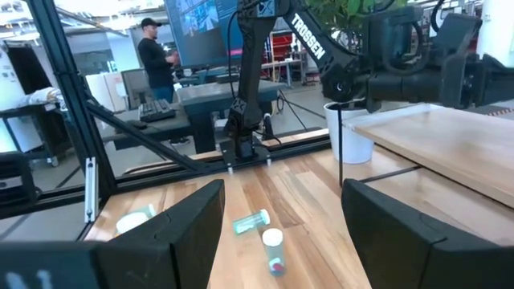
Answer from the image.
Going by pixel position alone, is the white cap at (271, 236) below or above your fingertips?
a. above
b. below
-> b
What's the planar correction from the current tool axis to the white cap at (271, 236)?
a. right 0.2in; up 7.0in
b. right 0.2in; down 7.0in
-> b
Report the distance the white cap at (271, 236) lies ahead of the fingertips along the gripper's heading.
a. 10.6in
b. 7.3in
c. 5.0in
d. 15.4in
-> b
